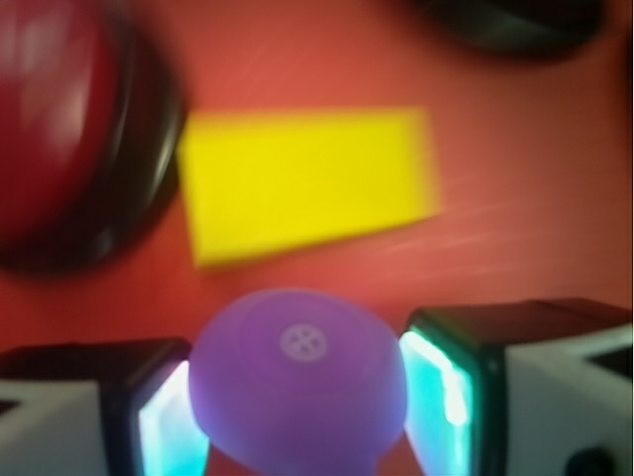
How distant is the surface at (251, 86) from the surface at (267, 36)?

My estimate is 0.024 m.

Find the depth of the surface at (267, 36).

Its depth is about 0.130 m.

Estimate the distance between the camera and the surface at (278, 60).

0.129 m.

